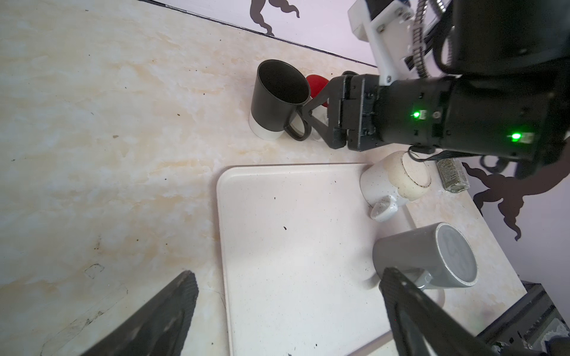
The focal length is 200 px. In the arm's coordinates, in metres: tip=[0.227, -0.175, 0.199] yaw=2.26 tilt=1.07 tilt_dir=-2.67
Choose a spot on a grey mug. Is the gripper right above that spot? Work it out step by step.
Grey mug: pixel (425, 256)
Spot straight below the gripper: (229, 297)
Offset right in the picture ≈ 0.240 m
Offset up in the picture ≈ 0.042 m
Picture right, in the arm's axes = (cos(yaw), sin(yaw)) = (cos(2.26), sin(2.26)) = (-0.636, 0.772)
Picture up, in the arm's axes = (-sin(yaw), cos(yaw)) = (-0.772, -0.636)
Move = offset right × picture right + offset up × picture up = 0.240 × (-0.636, 0.772) + 0.042 × (-0.772, -0.636) = (-0.185, 0.159) m
Goal = tip + move = (0.227, -0.175) + (-0.185, 0.159) = (0.042, -0.016) m
Distance to move = √((-0.185)² + 0.159²) = 0.244 m
Lined up (within 0.02 m)? 0.244 ≥ 0.02, so no
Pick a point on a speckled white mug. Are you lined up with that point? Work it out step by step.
Speckled white mug: pixel (395, 182)
Spot straight below the gripper: (229, 297)
Offset right in the picture ≈ 0.244 m
Offset up in the picture ≈ 0.156 m
Picture right, in the arm's axes = (cos(yaw), sin(yaw)) = (cos(2.26), sin(2.26)) = (-0.636, 0.772)
Picture up, in the arm's axes = (-sin(yaw), cos(yaw)) = (-0.772, -0.636)
Move = offset right × picture right + offset up × picture up = 0.244 × (-0.636, 0.772) + 0.156 × (-0.772, -0.636) = (-0.276, 0.089) m
Goal = tip + move = (0.227, -0.175) + (-0.276, 0.089) = (-0.049, -0.086) m
Distance to move = √((-0.276)² + 0.089²) = 0.290 m
Lined up (within 0.02 m)? 0.290 ≥ 0.02, so no
